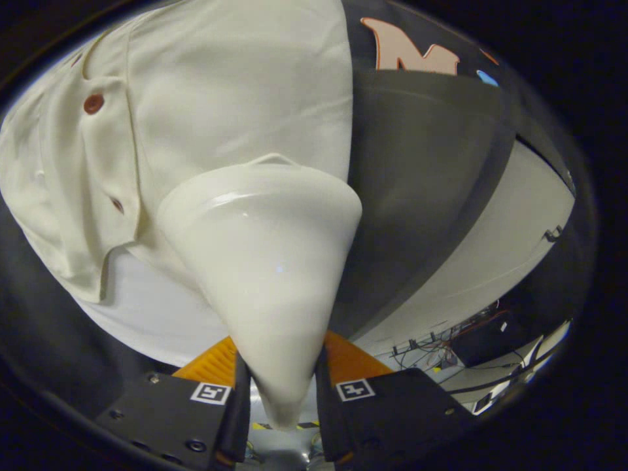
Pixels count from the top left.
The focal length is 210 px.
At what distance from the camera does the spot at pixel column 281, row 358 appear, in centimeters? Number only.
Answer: 9.2
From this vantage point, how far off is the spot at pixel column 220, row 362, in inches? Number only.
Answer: 3.5
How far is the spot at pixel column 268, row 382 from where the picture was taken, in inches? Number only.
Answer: 3.6
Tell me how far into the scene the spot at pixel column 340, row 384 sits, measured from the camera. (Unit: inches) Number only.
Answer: 2.8
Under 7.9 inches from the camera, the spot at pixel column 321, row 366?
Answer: Yes.
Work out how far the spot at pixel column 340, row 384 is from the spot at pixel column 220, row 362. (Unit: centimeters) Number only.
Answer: 6.8
